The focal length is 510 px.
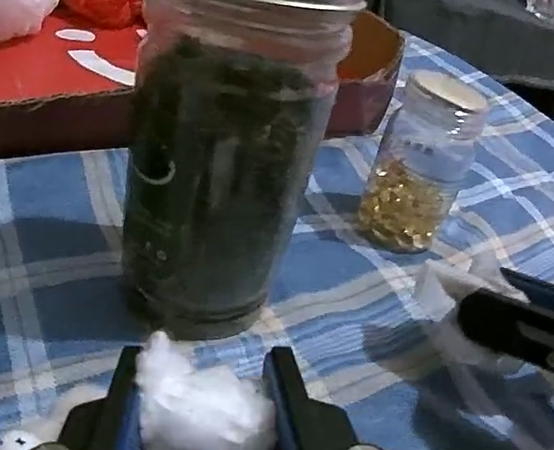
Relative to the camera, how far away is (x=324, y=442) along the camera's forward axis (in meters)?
0.085

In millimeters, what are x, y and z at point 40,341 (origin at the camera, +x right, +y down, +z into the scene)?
(-76, 38, 150)

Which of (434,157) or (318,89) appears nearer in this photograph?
(318,89)

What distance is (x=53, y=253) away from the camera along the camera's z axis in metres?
0.182

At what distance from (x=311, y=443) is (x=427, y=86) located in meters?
0.166

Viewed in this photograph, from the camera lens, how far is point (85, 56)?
32.0 cm

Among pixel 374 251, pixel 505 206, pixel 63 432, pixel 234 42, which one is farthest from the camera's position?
pixel 505 206

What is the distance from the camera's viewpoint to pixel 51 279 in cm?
17.2

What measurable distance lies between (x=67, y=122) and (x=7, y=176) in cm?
3.5

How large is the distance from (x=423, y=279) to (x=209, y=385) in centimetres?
10.4

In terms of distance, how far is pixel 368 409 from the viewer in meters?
0.164

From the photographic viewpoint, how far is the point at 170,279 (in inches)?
6.13

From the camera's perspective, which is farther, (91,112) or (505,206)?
(505,206)

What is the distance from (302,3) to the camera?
0.107 metres

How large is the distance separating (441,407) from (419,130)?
0.371 ft

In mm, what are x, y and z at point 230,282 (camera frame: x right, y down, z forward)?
(-14, 18, 159)

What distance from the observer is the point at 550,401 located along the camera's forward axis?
7.25 inches

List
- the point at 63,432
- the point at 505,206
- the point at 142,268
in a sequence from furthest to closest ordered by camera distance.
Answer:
the point at 505,206 > the point at 142,268 > the point at 63,432

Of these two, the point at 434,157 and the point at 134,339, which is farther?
the point at 434,157

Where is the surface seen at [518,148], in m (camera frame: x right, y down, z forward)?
(0.208, -0.065, 0.399)

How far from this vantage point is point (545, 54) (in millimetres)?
1214

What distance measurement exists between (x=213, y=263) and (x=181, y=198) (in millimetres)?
24

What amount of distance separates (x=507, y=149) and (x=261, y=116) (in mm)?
328
